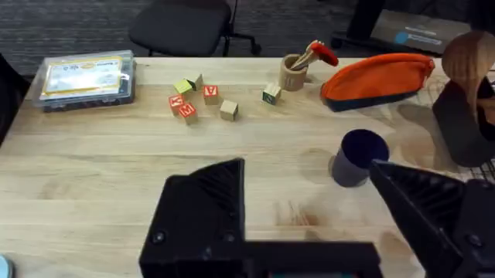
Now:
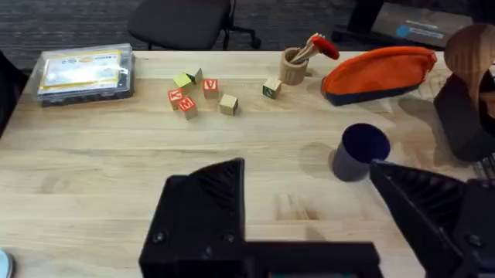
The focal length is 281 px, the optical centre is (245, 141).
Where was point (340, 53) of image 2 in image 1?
[339, 60]
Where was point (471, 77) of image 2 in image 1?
[469, 84]
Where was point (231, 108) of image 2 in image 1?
[231, 114]
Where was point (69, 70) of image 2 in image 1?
[71, 76]
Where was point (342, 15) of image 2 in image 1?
[341, 21]
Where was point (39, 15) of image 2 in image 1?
[41, 22]
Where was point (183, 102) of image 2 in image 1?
[184, 108]
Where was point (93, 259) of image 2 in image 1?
[92, 265]
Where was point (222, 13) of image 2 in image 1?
[222, 20]
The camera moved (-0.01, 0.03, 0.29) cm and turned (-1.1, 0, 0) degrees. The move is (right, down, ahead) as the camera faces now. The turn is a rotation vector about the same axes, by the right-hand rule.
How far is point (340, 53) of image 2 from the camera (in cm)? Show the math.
In image 1: (339, 60)
Lens distortion: small
Corrected for the turn = (339, 60) rotated by (1.1, 0, 0) degrees = (340, 54)
Disparity in y = 54 - 53 = 1 px, too small to triangulate
Depth by eye: about 69.2 cm
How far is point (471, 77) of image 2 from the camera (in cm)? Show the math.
In image 1: (469, 84)
Lens distortion: small
Corrected for the turn = (469, 84) rotated by (1.1, 0, 0) degrees = (470, 78)
Disparity in x = 470 - 471 = -1 px, too small to triangulate
Depth by eye: about 44.6 cm
